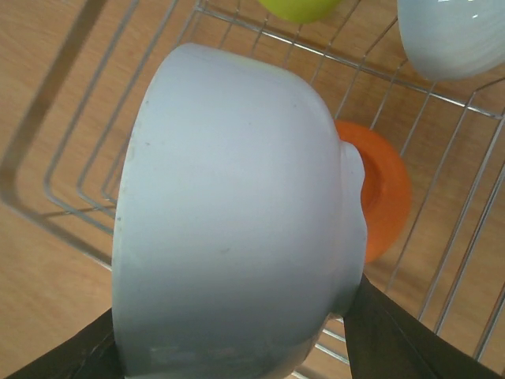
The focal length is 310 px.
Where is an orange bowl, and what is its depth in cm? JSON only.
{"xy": [387, 191], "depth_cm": 19.3}
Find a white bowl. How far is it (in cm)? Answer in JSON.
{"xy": [241, 227], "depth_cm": 6.9}
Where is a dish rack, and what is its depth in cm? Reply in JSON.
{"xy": [443, 272], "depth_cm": 25.3}
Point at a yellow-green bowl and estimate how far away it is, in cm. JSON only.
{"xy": [297, 11], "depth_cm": 23.7}
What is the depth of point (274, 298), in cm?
7.2
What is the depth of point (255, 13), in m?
0.308
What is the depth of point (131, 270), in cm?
6.6
